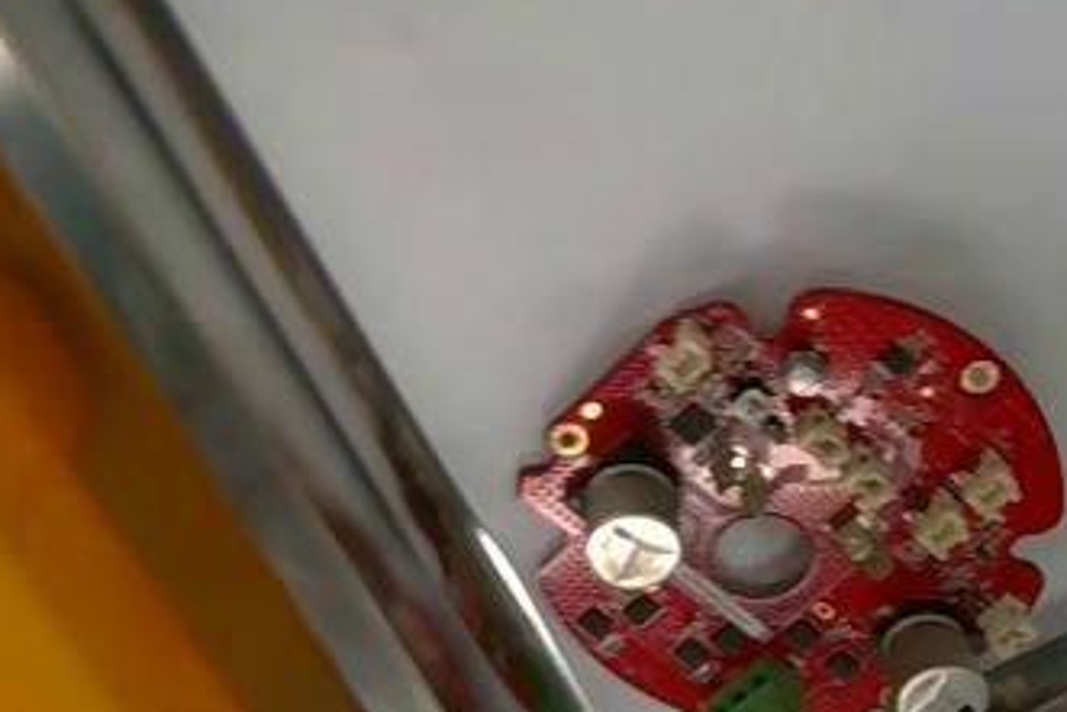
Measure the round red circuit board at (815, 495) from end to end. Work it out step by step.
Real span ≈ 9.0 cm
Edge pixels: (570, 635), (1019, 381)
Apparent span = √((1019 - 570)² + (635 - 381)²) = 516 px
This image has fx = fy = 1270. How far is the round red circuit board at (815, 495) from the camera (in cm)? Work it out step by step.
Distance = focal length × real span / apparent span = 1270 × 9.0 / 516 = 22.2 cm
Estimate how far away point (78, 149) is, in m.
0.172
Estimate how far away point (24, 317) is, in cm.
19.3
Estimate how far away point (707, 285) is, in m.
0.214
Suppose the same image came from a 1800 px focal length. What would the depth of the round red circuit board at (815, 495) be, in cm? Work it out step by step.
Distance = focal length × real span / apparent span = 1800 × 9.0 / 516 = 31.4 cm
